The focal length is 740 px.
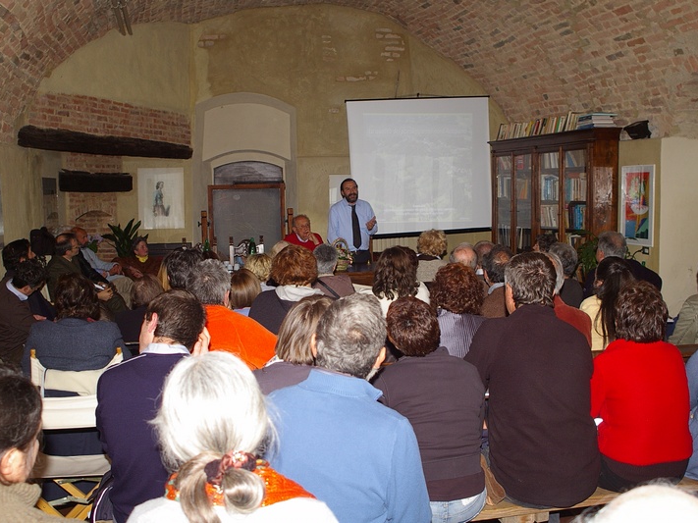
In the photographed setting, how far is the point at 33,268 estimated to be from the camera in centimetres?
553

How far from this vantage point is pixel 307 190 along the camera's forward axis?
11614 millimetres

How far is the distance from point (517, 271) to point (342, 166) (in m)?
8.62

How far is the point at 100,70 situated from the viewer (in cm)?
942

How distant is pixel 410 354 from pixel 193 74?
9332 millimetres

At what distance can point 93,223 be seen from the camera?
10.5m

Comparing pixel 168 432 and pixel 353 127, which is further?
pixel 353 127

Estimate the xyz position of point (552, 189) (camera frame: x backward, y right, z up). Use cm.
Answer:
(-947, 259, 91)

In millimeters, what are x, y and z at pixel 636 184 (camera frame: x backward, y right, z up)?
(-8406, 3261, 868)

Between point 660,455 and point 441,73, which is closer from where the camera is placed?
point 660,455

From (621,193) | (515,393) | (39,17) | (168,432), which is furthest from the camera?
(621,193)

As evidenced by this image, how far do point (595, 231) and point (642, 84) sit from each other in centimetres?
171

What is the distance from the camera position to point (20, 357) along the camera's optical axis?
562cm

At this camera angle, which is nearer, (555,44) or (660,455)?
(660,455)

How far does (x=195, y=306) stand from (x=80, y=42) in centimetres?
704

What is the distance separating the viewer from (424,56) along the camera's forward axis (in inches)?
453

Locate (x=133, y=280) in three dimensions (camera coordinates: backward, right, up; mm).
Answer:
(-8158, -2364, -204)

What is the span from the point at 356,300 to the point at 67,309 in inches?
89.7

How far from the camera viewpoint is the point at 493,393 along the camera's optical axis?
3031 mm

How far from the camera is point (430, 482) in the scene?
283 cm

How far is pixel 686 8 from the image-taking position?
6837 mm

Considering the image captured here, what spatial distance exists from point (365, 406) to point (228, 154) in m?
9.84

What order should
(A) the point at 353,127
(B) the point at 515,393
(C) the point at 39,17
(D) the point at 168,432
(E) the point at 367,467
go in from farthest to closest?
(A) the point at 353,127 > (C) the point at 39,17 > (B) the point at 515,393 > (E) the point at 367,467 > (D) the point at 168,432
